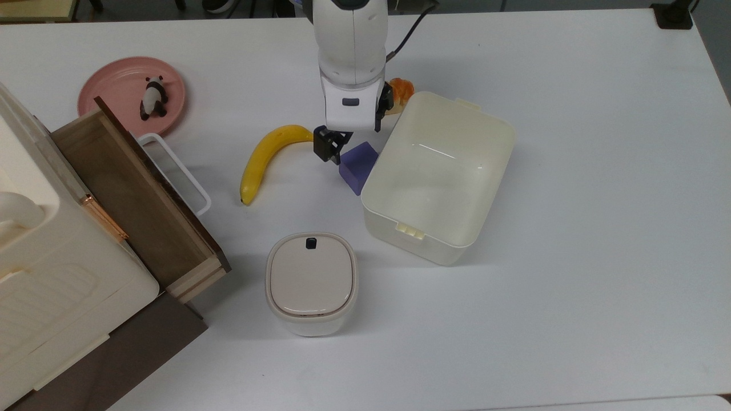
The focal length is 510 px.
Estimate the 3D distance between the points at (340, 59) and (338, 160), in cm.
25.1
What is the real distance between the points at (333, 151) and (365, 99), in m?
0.162
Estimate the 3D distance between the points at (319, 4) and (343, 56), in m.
0.065
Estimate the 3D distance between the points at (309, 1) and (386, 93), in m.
0.214
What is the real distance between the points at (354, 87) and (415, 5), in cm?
12.7
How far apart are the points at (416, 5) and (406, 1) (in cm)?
1.7
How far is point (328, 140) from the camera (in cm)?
74.1
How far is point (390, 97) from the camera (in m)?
0.794
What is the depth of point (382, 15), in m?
0.558
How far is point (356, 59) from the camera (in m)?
0.593
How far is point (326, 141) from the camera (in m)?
0.745
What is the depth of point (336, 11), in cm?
53.6
